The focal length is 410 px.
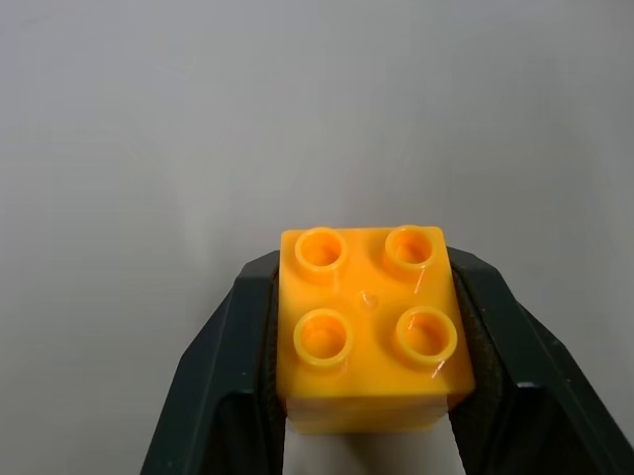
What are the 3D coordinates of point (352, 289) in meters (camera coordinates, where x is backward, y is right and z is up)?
(-0.074, 0.006, -0.009)

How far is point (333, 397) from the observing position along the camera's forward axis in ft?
0.212

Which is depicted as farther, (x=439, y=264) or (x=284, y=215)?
(x=284, y=215)

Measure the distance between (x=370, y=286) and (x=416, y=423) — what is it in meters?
0.033

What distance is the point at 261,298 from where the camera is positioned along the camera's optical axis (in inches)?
2.84

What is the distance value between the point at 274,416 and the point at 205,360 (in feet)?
0.047

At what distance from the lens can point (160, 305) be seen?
10.7cm

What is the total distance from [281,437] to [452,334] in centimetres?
3.5

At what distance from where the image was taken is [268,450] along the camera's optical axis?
64 millimetres

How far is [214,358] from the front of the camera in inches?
2.45

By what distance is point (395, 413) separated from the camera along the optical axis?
2.94 inches

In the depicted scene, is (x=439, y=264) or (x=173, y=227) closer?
(x=439, y=264)

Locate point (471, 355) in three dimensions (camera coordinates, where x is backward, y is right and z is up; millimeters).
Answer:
(-68, 26, -20)

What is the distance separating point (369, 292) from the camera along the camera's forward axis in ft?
0.241

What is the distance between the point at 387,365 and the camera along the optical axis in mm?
66

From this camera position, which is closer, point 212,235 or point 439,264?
point 439,264

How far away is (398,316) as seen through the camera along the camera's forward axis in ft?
0.233

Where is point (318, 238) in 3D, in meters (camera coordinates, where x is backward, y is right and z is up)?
(-0.077, 0.000, 0.000)
